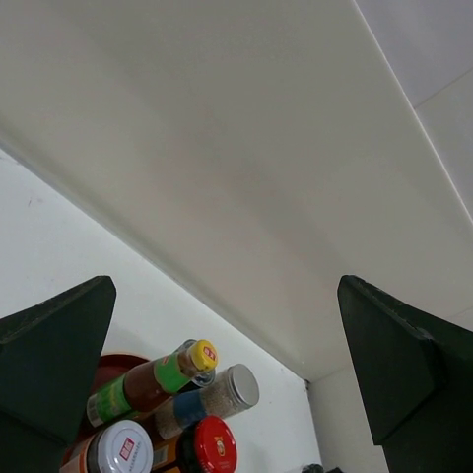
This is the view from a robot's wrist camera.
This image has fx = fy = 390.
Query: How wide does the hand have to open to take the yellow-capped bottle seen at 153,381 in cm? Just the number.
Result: 4.9
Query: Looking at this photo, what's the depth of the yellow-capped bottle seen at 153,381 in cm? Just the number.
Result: 41.5
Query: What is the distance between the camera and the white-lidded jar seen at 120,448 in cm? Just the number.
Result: 37.1
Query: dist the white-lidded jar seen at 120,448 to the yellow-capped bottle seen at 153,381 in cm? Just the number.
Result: 7.0
